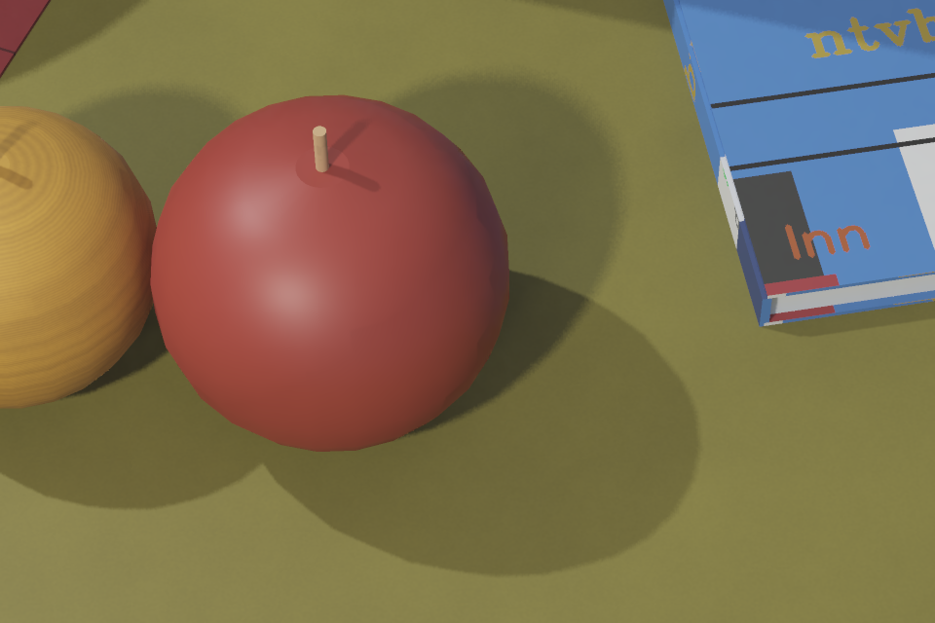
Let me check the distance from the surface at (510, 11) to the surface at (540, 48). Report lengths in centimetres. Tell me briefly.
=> Close to 1.3 centimeters.
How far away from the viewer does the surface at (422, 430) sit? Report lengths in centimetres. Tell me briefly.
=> 57.3 centimeters or so.
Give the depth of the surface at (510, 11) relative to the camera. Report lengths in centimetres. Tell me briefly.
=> Maybe 64.2 centimeters.
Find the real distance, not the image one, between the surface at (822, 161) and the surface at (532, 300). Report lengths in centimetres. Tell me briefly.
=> roughly 6.8 centimeters
